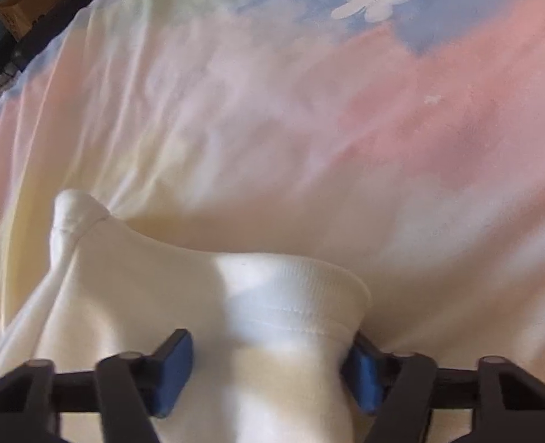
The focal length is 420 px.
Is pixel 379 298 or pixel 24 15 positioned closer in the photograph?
pixel 379 298

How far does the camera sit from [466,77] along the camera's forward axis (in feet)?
0.650

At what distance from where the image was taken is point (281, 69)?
0.267m

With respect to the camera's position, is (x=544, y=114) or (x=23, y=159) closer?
(x=544, y=114)

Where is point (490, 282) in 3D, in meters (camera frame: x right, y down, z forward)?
(0.081, 0.022, 0.140)

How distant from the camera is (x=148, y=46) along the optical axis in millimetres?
375

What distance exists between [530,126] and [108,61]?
393 millimetres

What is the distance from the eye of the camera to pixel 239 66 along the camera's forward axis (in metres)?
0.289

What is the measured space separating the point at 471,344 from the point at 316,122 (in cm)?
14.3

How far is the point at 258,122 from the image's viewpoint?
24.5 centimetres

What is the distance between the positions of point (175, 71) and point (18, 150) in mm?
188

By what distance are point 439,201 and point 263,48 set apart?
0.611ft

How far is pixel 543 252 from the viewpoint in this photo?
0.135m

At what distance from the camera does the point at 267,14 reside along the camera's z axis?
321 millimetres

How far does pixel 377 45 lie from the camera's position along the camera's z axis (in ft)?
0.794

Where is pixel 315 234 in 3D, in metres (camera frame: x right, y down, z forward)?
(0.019, 0.006, 0.187)

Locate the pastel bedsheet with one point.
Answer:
[423,117]

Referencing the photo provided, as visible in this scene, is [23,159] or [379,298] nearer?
[379,298]

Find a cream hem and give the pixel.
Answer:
(289,296)
